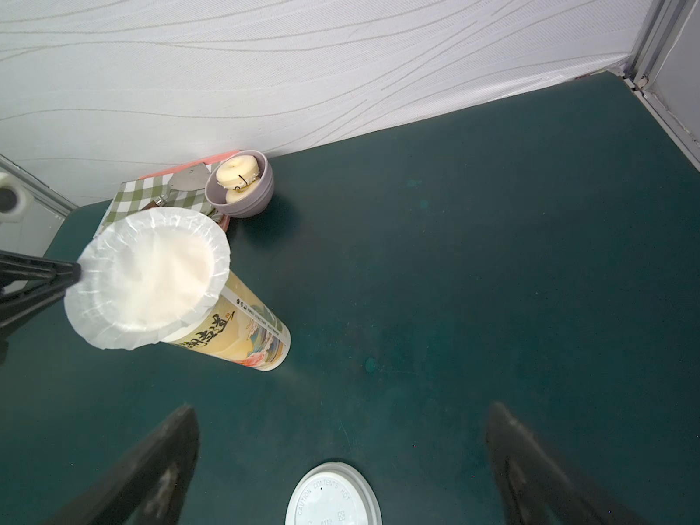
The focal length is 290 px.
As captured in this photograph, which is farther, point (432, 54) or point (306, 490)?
point (432, 54)

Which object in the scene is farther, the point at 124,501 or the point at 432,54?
the point at 432,54

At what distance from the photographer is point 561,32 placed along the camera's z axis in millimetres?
447

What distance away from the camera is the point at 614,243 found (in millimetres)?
350

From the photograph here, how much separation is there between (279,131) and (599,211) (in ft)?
1.672

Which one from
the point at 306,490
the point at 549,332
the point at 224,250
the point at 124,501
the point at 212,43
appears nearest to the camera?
the point at 124,501

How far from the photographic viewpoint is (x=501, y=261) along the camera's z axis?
370 millimetres

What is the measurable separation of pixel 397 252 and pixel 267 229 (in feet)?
0.746

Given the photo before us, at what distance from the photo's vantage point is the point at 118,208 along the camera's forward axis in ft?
2.037

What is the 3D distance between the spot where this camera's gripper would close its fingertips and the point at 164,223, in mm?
220

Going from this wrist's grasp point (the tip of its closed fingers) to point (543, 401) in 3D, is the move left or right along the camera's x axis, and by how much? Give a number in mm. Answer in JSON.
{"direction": "right", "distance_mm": 186}

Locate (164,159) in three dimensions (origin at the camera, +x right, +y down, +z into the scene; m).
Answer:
(-0.408, -0.209, 0.613)

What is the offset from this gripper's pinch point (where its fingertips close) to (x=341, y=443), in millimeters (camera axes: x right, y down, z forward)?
(-5, 127, 214)

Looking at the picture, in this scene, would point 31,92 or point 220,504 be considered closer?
point 220,504

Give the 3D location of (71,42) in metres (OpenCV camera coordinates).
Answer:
(-0.446, -0.328, 0.436)

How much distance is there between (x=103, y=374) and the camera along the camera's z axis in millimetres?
426

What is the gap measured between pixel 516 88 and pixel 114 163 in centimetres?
81.1

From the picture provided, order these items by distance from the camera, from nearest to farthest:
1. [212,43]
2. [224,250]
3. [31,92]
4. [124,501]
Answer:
[124,501], [224,250], [212,43], [31,92]

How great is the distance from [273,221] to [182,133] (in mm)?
276

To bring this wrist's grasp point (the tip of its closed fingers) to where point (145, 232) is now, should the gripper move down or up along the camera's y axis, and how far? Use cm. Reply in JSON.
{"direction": "up", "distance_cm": 7.3}

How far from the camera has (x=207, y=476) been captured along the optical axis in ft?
1.055

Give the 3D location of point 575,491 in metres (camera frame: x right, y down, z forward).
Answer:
(0.049, 0.047, 0.069)

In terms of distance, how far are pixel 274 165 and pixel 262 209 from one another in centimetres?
12.2

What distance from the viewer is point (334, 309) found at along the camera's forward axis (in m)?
0.390

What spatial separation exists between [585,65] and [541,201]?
0.257 meters

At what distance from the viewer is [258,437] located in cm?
33.0

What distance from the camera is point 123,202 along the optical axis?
2.054 feet
